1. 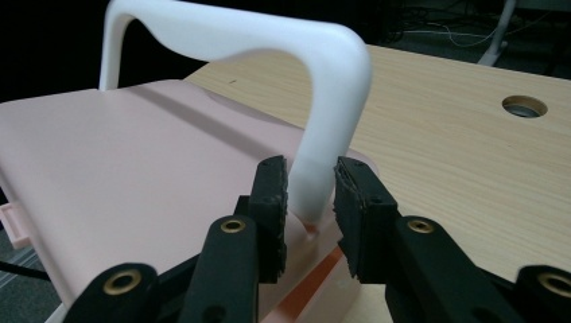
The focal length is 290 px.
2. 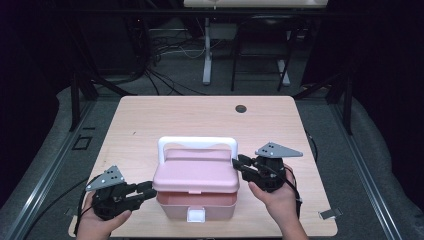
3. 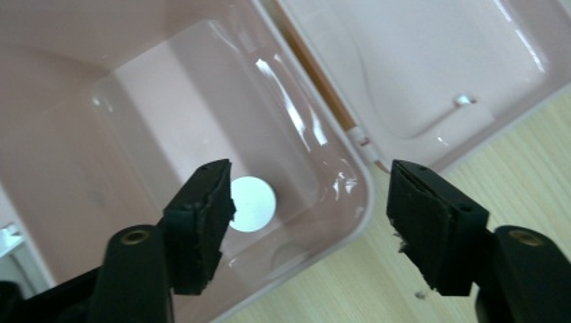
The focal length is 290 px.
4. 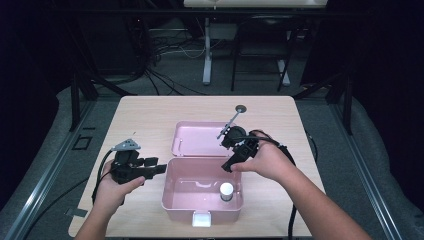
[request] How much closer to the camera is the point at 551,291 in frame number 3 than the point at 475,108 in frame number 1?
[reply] 35.0 centimeters
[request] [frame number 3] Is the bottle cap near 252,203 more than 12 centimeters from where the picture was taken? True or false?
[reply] true
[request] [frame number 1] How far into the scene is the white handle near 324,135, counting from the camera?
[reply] about 9.5 centimeters
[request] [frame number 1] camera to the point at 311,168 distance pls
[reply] about 10.1 centimeters
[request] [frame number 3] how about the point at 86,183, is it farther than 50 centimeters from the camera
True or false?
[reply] false
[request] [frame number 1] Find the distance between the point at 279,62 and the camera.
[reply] about 57.4 centimeters
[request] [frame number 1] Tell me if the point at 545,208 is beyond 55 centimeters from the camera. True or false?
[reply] false
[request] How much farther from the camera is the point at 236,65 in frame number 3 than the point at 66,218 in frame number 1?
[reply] 16.3 centimeters
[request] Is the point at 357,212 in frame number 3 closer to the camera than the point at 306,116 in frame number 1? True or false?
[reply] true
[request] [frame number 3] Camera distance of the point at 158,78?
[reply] about 27.0 centimeters
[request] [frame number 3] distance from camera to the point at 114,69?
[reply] about 26.6 centimeters
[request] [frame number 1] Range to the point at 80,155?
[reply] about 16.8 centimeters
